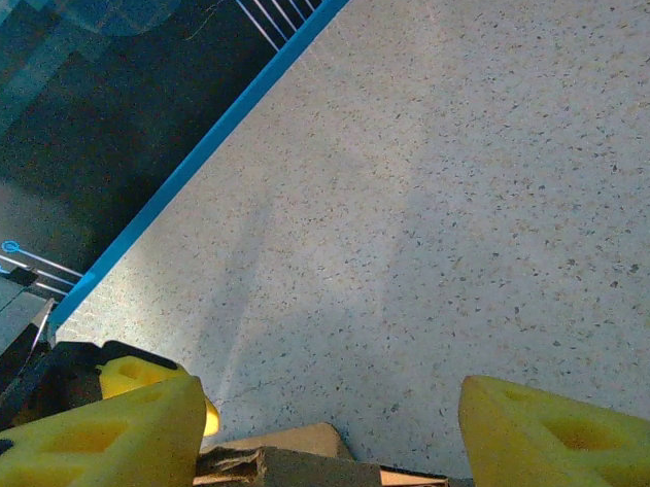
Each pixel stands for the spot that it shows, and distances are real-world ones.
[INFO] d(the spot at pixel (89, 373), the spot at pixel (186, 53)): 44.8 cm
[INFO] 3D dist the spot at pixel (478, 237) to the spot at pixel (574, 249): 5.3 cm
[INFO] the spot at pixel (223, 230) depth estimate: 41.4 cm
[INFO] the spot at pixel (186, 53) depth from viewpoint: 51.3 cm
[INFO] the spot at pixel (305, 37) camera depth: 53.4 cm
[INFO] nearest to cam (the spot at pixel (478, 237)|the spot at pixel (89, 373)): the spot at pixel (89, 373)
